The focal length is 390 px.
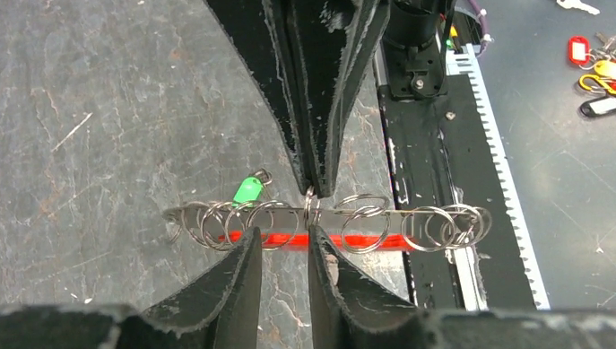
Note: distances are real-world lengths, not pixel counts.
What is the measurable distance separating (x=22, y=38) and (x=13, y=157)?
20.7 centimetres

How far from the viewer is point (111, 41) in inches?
21.40

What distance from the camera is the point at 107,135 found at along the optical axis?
0.475m

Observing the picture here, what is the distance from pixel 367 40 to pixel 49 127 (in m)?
0.487

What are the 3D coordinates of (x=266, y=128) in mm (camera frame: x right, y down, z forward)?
(-51, -56, 474)

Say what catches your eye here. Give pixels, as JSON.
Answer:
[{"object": "red tag", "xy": [369, 240]}]

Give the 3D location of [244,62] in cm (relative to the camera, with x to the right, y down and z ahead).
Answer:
(-1.9, -3.3, 11.4)

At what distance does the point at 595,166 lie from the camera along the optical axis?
0.440 meters

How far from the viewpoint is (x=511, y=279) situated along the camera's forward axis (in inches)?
15.26

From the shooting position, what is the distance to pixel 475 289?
38.5 centimetres

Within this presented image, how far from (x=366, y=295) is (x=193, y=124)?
17.08 inches

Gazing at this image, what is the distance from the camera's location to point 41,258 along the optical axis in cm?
40.7

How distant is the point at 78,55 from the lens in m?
0.534

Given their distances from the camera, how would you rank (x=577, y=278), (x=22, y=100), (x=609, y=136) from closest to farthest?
(x=577, y=278), (x=609, y=136), (x=22, y=100)

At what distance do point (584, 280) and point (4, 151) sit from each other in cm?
67.2

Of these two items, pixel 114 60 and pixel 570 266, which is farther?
pixel 114 60

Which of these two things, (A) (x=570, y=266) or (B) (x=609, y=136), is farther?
(B) (x=609, y=136)

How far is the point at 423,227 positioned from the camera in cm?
17.1
